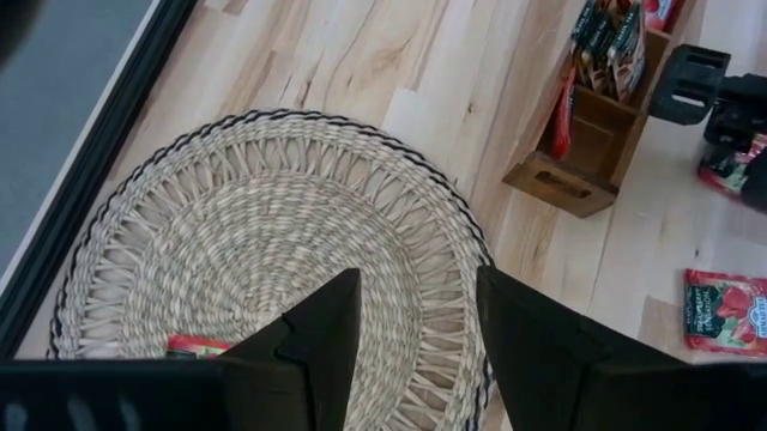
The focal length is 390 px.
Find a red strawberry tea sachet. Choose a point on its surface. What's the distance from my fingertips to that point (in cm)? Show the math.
Where the fingertips would meet: at (422, 286), depth ≈ 11.0 cm
Red strawberry tea sachet: at (725, 297), depth ≈ 31.0 cm
Ahead = object depth − fingertip depth = 31.0 − 11.0 = 20.0 cm
Right of the fingertips ≈ 26.4 cm
Down from the fingertips ≈ 4.5 cm
Total distance = √(ahead² + right² + down²) = √(20.0² + 26.4² + 4.5²) = 33.4 cm
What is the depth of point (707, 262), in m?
0.321
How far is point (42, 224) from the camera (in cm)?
32.6
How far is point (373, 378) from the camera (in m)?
0.302
